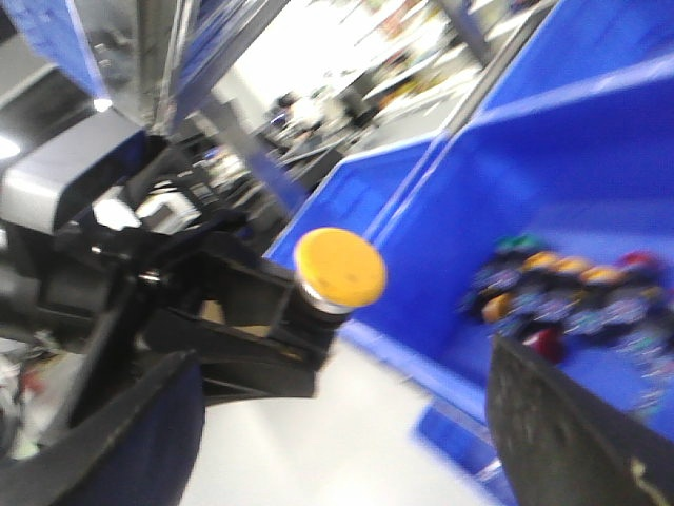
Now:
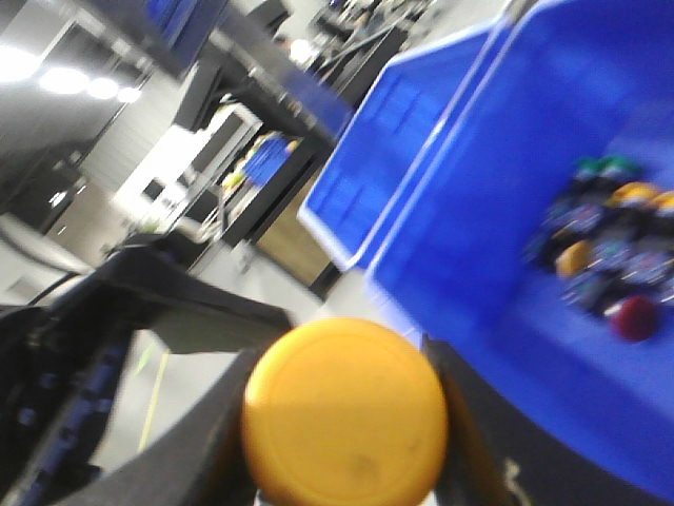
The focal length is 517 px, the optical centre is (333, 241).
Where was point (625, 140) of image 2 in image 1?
[533, 227]
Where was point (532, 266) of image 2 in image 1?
[464, 315]
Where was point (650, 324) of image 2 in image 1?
[555, 354]
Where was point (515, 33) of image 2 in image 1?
[453, 141]
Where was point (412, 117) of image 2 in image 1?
[358, 207]
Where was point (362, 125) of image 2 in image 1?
[318, 206]
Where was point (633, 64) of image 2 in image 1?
[539, 169]
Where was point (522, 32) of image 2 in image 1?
[459, 141]
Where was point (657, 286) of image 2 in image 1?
[562, 323]
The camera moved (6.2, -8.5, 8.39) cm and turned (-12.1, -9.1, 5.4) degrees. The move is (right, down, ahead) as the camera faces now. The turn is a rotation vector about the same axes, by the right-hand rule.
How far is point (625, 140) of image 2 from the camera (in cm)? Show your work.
In image 1: (533, 227)
Lens distortion: small
With the camera's turn undone = (533, 227) rotated by (12.1, 9.1, -5.4) degrees = (636, 84)
Disparity in y = 84 - 140 = -56 px
Pixels from centre = 84 - 241 = -157 px
Depth = (focal length · move down - pixels from centre · move ahead) / disparity = (517 · (-8.5) - (-157) · 8.39) / (-56) = (-4394.5 - (-1317.23)) / (-56) = -3077.27 / (-56) = 55.0 cm
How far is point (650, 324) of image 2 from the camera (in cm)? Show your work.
In image 1: (555, 354)
Lens distortion: small
With the camera's turn undone = (555, 354) rotated by (12.1, 9.1, -5.4) degrees = (660, 221)
Disparity in y = 221 - 324 = -103 px
Pixels from centre = 221 - 241 = -20 px
Depth = (focal length · move down - pixels from centre · move ahead) / disparity = (517 · (-8.5) - (-20) · 8.39) / (-103) = (-4394.5 - (-167.8)) / (-103) = -4226.7 / (-103) = 41.0 cm
